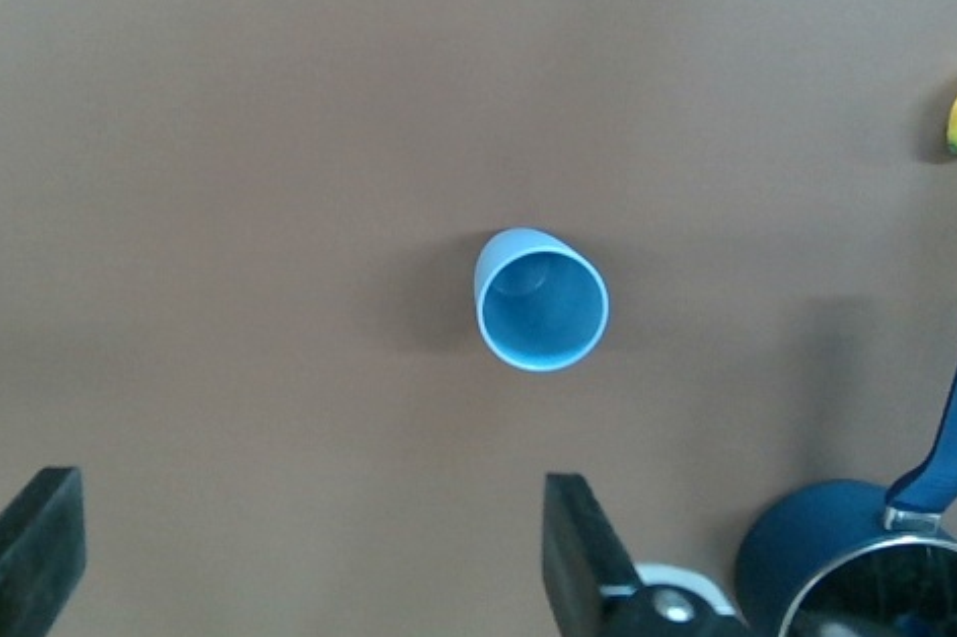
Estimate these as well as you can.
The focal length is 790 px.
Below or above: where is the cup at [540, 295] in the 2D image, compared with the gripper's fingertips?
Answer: above
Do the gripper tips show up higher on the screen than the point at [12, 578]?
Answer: yes
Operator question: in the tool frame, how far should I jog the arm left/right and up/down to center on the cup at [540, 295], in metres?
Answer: right by 0.135 m, down by 0.050 m
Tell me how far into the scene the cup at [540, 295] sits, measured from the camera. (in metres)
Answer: 0.563 m
